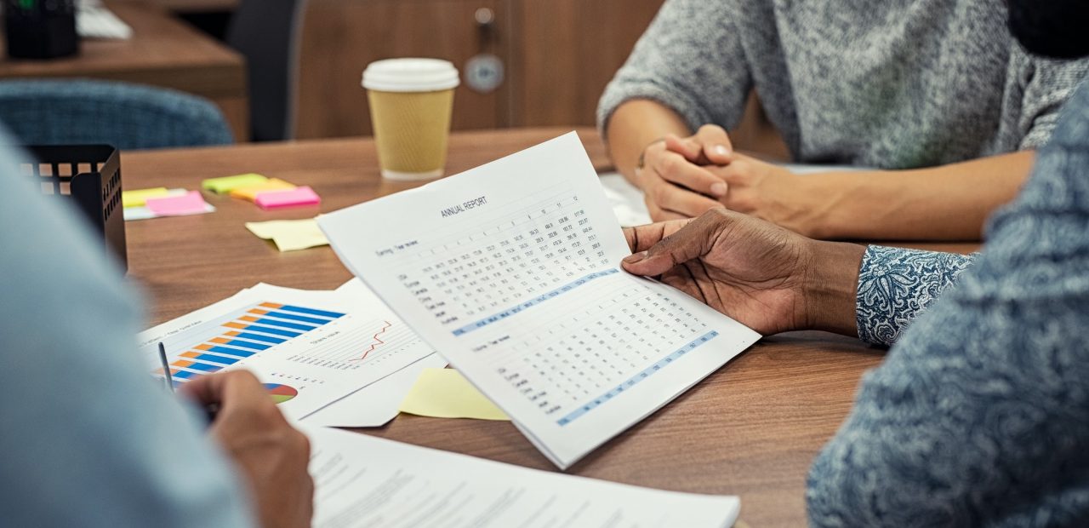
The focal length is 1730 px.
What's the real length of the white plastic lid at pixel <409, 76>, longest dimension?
It's about 0.3 ft long.

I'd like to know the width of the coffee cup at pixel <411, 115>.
Best guess: 0.3 ft.

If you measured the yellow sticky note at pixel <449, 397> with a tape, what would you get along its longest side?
close to 0.2 ft

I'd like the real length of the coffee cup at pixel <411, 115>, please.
around 0.4 ft

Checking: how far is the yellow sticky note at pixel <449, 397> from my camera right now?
Looks like 3.9 ft.

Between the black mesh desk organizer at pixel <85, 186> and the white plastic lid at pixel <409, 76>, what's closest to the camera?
The black mesh desk organizer is in front.

